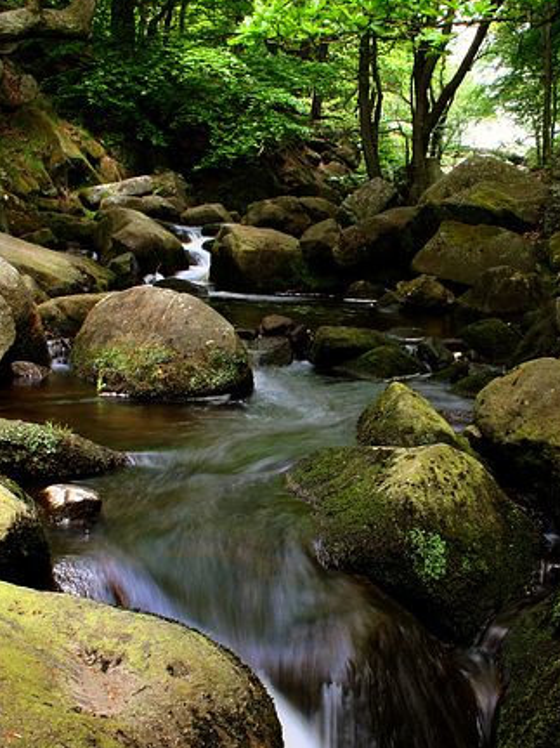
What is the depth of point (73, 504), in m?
3.527
